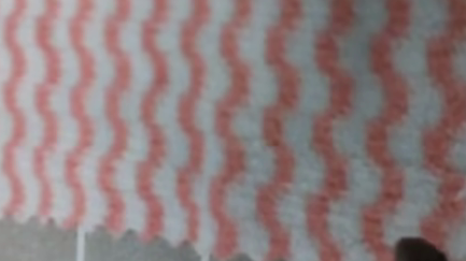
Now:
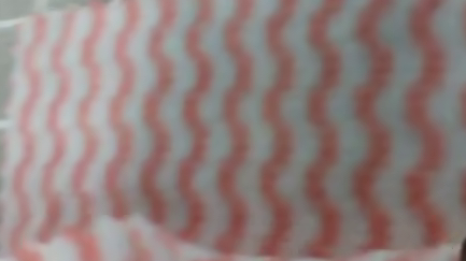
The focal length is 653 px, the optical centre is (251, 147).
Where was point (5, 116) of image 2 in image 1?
out of view
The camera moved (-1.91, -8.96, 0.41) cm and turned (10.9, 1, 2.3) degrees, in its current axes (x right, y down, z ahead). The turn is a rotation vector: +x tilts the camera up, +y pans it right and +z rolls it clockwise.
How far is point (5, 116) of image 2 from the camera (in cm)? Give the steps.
Match in image 1: out of view, so can't triangulate
Estimated depth: about 25.1 cm
